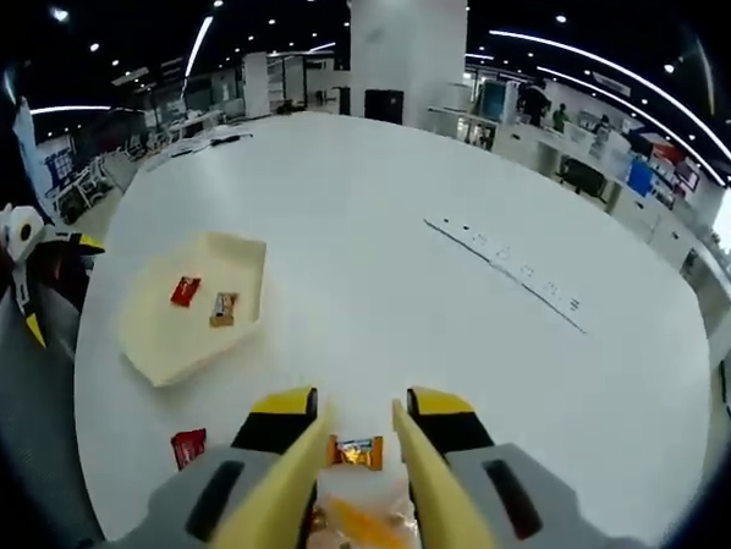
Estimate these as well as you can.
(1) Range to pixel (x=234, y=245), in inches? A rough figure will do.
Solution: 12 inches
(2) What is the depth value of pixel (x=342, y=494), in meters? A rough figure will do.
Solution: 0.13 meters
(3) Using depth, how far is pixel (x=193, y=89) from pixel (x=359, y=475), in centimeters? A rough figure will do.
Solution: 688 centimeters
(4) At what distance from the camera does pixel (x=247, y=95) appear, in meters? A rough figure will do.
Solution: 4.43 meters
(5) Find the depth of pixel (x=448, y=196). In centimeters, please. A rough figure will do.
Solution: 47 centimeters
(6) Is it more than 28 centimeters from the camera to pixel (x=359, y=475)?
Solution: no
